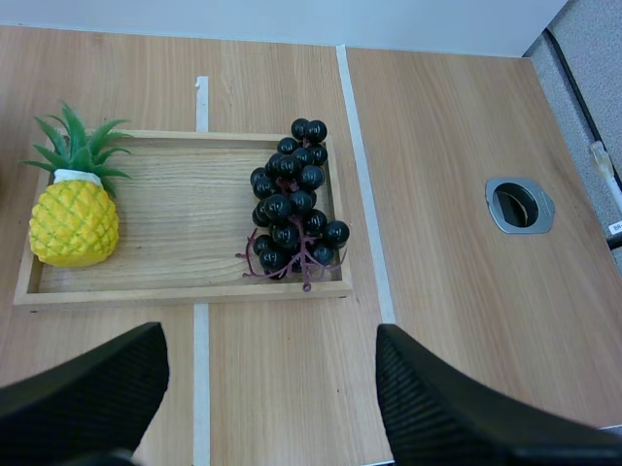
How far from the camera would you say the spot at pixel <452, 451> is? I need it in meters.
Depth: 0.066 m.
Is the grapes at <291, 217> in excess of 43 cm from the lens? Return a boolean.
False
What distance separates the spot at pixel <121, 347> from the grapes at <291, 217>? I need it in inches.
Straight line: 8.7 in.
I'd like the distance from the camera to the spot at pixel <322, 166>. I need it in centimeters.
38.2 cm.
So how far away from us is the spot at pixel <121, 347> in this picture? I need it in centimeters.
It's about 9.1 cm away.
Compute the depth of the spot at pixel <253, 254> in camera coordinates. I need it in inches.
Estimated at 13.3 in.
